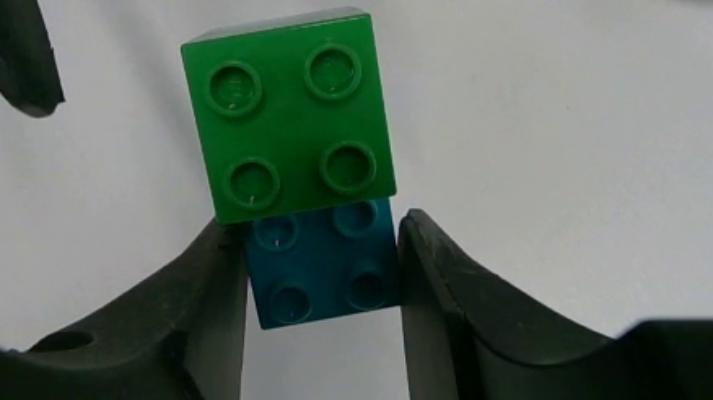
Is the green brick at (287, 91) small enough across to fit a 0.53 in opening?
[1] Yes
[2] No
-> [2]
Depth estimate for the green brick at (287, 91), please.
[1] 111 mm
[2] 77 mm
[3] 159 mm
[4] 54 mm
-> [1]
